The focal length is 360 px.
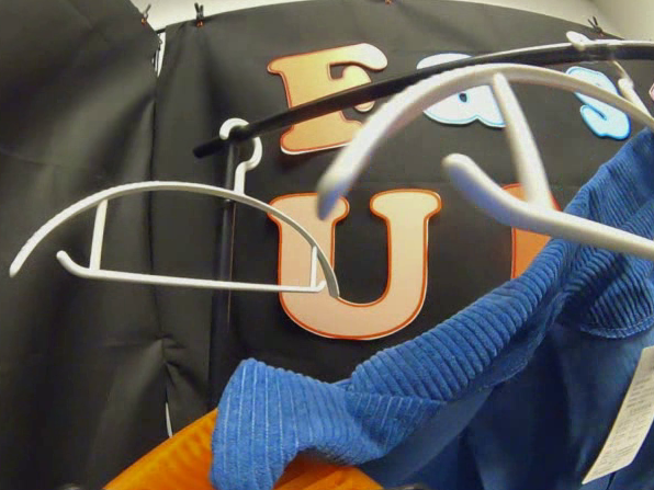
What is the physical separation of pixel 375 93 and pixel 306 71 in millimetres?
587

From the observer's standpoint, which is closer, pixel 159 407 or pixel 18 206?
pixel 18 206

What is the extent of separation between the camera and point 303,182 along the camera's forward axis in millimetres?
676

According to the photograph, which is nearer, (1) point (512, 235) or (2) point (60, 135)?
(2) point (60, 135)

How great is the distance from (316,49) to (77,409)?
1.03 meters

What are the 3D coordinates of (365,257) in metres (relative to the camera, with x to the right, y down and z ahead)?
(0.074, 0.025, 0.654)

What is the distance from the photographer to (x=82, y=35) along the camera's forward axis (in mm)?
487

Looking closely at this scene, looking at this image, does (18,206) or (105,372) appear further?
(105,372)

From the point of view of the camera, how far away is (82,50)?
49.5cm

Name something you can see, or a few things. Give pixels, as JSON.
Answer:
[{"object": "white hanger", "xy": [532, 169]}]

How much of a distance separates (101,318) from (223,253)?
0.40m

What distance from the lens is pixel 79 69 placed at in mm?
496

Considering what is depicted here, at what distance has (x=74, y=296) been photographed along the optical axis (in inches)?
18.41

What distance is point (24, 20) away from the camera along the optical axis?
1.009 ft

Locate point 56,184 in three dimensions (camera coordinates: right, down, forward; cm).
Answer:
(-44.4, -11.8, 44.9)

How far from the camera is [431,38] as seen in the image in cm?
74.1

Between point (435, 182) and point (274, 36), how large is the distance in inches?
24.53

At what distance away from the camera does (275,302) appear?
2.227 ft
